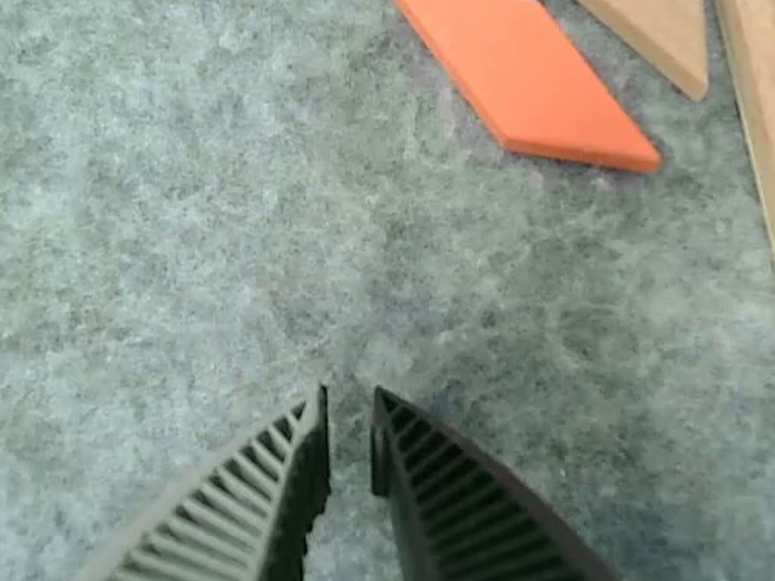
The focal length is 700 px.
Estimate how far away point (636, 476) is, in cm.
13.9
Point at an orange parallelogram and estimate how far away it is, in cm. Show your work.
Pixel: (527, 73)
Edges: (477, 113), (569, 40)
Size in the image = √((569 − 477)² + (113 − 40)²) = 117 px
Actual size ≈ 2.6 cm
Distance from the camera = focal length × actual size / size in the image = 700 × 2.6 / 117 = 15.6 cm
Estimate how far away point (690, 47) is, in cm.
15.6
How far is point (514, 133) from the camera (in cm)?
15.1
